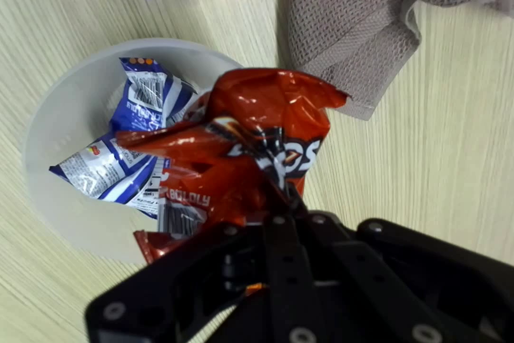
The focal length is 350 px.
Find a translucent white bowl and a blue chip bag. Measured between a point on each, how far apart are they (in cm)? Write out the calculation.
Translucent white bowl: at (97, 223), depth ≈ 30.8 cm
Blue chip bag: at (114, 174), depth ≈ 29.0 cm
Gap in the image plane ≈ 4.8 cm
Depth gap = 30.8 − 29.0 = 1.8 cm
Total distance = √(gap in the image plane² + depth gap²) = √(4.8² + 1.8²) = 5.1 cm
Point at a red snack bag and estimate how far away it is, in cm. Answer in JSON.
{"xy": [252, 130], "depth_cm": 14.6}
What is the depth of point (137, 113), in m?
0.290
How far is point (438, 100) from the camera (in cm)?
38.2
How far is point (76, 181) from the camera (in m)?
0.283
